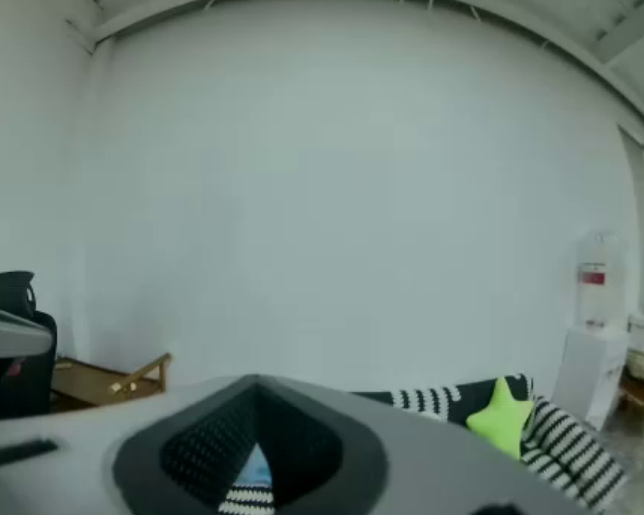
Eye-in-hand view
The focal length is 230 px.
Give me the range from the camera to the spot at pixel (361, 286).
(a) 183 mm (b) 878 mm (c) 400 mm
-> b
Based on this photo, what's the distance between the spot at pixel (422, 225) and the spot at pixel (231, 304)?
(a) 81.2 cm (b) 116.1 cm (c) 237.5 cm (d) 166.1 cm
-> a
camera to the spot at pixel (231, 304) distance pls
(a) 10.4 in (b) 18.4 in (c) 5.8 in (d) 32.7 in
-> d
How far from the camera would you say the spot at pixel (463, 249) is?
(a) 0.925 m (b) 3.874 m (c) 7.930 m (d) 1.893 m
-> a
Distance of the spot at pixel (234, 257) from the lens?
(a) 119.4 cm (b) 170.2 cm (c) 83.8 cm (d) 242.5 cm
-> c
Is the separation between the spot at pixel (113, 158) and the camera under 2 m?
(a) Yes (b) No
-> a
